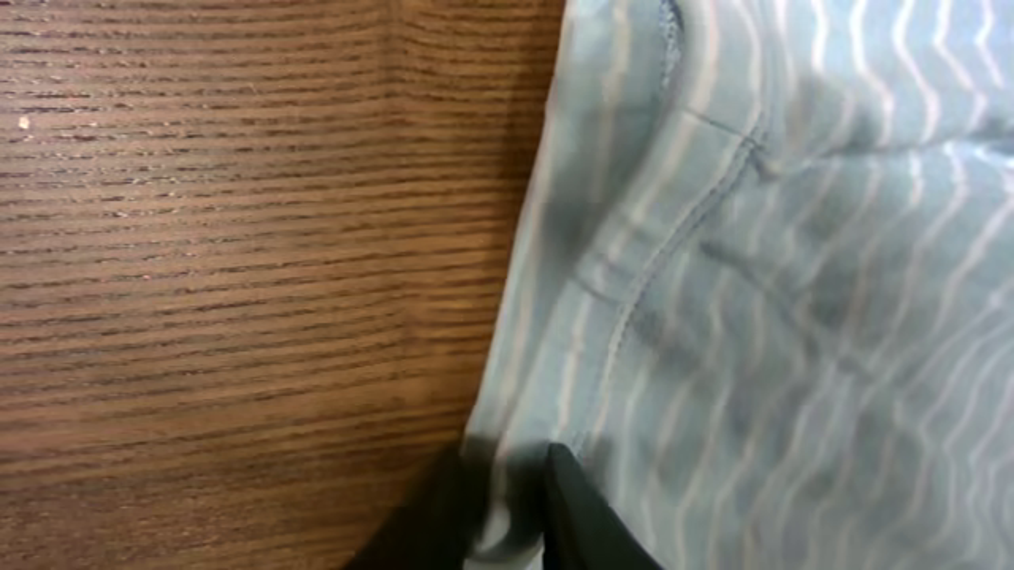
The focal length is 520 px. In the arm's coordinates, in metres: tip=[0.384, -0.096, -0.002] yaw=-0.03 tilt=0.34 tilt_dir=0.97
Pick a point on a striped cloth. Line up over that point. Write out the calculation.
Striped cloth: pixel (754, 339)
Going straight down, the gripper lands at: (495, 447)
Offset right in the image ≈ 0.057 m
Offset up in the image ≈ 0.019 m
Image right, in the arm's axes = (cos(yaw), sin(yaw)) = (cos(-0.03), sin(-0.03)) = (1.000, -0.030)
Image up, in the arm's axes = (-sin(yaw), cos(yaw)) = (0.030, 1.000)
Move = offset right · image right + offset up · image up = 0.057 · (1.000, -0.030) + 0.019 · (0.030, 1.000) = (0.058, 0.017) m
New position = tip + move = (0.384, -0.096) + (0.058, 0.017) = (0.442, -0.079) m
Length of the move = √(0.058² + 0.017²) = 0.060 m
Already lined up (within 0.02 m)? 0.060 ≥ 0.02, so no
